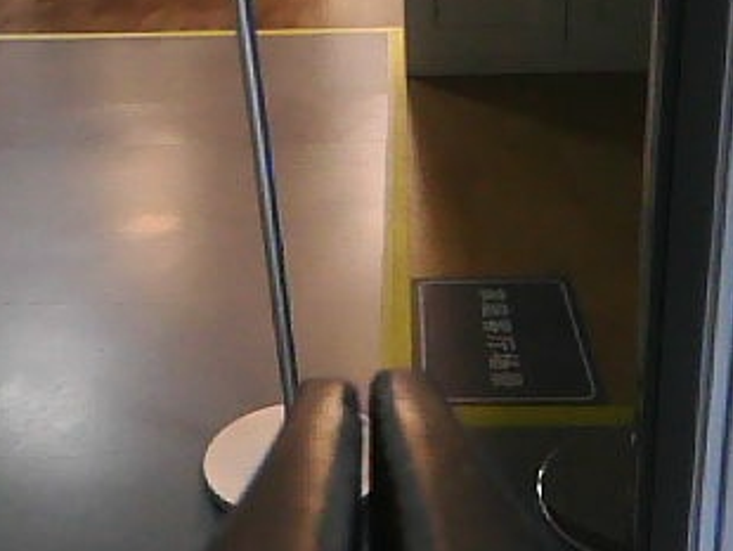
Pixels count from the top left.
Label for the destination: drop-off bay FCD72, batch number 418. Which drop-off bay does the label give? FCD72
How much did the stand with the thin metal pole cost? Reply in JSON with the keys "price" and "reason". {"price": null, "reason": "The photo can't show what the stand cost."}
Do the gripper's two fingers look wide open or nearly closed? Nearly closed
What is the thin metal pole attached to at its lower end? A round, pale base
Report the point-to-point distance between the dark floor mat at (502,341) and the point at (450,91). ~141 cm
